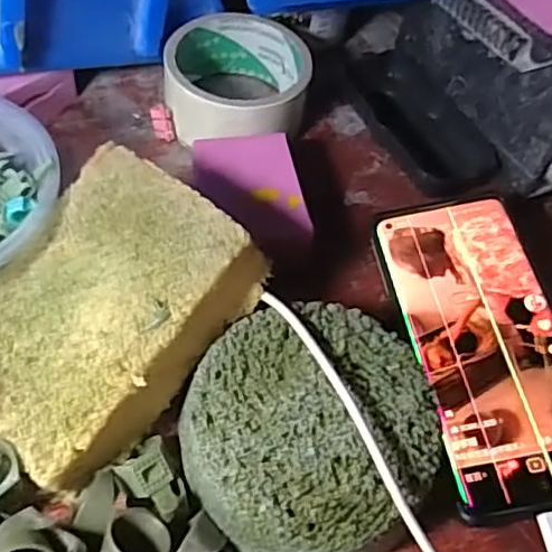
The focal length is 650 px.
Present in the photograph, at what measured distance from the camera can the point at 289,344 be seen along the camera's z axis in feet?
0.91

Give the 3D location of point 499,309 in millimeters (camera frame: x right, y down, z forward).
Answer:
(109, 16, 323)

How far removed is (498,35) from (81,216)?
24.5 centimetres

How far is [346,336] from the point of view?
0.28 metres

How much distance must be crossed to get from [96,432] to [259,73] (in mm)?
280

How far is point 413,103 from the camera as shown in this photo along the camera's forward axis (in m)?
0.42

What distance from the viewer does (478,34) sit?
0.37 m

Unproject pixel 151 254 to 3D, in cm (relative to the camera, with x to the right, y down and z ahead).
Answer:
(-5.2, -0.9, 26.9)

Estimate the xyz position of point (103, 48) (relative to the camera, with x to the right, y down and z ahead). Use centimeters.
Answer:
(-10.3, -13.5, 38.2)

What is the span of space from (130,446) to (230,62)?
0.27 meters

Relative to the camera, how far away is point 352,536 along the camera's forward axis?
9.57 inches

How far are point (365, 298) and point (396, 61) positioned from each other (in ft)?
0.59

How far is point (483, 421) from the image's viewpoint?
0.977ft

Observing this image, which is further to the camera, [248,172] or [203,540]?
[248,172]

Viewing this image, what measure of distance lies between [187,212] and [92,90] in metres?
0.19

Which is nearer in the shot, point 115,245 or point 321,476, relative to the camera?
point 321,476

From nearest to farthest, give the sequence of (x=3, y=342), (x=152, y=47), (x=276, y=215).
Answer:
(x=3, y=342) < (x=276, y=215) < (x=152, y=47)

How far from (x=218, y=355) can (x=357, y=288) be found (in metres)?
0.10

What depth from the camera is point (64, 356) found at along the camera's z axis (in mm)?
259

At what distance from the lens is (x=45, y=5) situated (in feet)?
1.12

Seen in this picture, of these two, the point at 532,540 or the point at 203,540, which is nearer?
the point at 203,540

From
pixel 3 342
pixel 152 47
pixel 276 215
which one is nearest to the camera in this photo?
pixel 3 342

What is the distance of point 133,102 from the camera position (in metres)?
0.42
